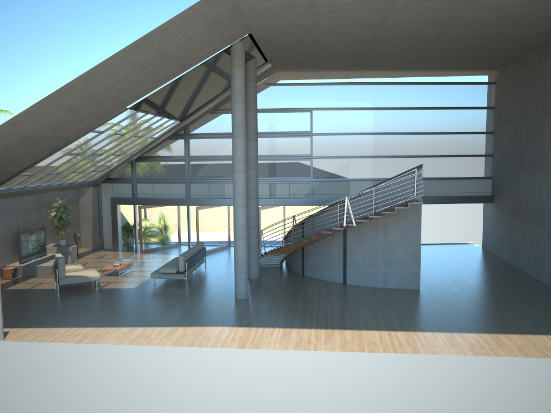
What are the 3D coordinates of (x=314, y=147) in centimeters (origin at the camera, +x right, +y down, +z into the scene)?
(154, -231, 1951)

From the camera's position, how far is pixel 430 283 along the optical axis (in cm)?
1521

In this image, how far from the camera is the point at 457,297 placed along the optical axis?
13677mm

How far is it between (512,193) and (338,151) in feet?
21.0

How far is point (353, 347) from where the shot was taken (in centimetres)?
1015

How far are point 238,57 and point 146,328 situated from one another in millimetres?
7195

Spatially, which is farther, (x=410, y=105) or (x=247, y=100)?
(x=410, y=105)

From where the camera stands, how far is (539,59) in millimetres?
15540

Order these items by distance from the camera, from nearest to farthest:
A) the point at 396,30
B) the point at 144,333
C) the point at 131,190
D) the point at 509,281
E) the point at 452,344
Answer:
the point at 452,344, the point at 144,333, the point at 396,30, the point at 509,281, the point at 131,190

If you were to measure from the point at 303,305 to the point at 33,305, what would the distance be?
23.6 ft

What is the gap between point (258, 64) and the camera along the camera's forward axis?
16404mm

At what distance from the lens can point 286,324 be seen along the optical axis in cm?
1158

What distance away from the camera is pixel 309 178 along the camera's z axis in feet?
64.3

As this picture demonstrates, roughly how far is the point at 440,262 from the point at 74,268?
41.2ft

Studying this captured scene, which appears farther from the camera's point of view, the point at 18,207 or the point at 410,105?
the point at 410,105

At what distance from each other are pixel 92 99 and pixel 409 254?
9448 mm

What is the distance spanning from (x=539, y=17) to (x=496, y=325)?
24.1ft

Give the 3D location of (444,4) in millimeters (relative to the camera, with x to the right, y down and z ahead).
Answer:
(3652, -4369, 10820)

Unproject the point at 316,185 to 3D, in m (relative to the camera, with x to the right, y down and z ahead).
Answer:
(1.59, -0.84, 19.65)

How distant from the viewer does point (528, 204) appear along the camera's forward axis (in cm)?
1640

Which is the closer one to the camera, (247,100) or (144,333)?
(144,333)

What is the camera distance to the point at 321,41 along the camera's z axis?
14.2 m

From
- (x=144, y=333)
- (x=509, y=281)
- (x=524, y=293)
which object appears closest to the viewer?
(x=144, y=333)
